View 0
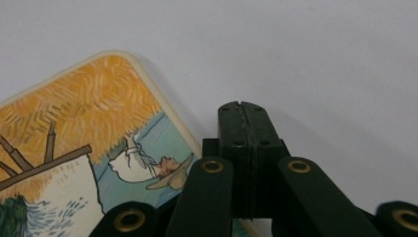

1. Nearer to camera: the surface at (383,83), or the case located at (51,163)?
case located at (51,163)
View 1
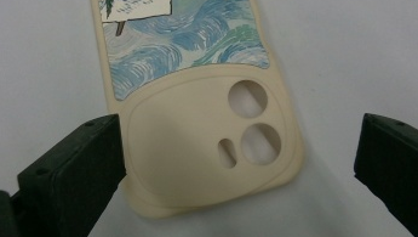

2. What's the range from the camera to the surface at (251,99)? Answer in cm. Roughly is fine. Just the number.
13
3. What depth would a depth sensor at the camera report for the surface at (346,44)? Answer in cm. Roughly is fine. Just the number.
14
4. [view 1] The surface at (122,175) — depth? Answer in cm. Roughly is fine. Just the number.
9
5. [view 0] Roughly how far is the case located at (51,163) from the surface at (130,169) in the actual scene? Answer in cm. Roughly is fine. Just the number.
3
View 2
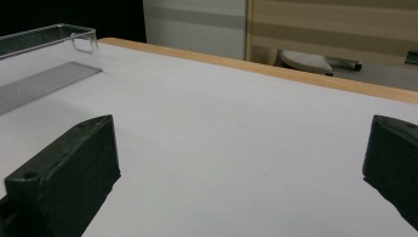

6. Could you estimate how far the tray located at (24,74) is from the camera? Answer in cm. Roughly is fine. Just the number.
38
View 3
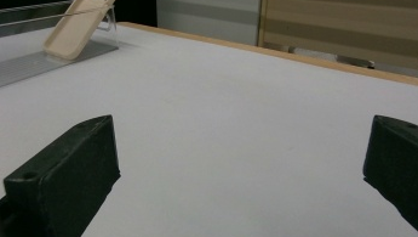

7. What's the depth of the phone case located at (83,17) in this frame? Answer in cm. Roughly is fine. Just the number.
40
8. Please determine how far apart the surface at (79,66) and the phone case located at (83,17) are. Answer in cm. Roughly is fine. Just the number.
8
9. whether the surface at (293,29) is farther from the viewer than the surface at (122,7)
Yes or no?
yes
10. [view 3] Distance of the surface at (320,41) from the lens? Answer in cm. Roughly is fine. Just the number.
137
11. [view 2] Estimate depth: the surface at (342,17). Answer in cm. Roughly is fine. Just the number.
124
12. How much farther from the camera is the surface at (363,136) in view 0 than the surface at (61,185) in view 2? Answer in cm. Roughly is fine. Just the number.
5
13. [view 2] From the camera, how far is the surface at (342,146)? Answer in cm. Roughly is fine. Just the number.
28
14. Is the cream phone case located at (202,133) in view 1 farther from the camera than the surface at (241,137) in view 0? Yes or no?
yes
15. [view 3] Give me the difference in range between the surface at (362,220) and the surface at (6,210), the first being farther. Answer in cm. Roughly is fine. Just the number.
11
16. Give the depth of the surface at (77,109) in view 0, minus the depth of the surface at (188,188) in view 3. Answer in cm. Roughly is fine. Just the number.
-9
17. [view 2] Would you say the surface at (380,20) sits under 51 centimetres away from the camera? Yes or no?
no
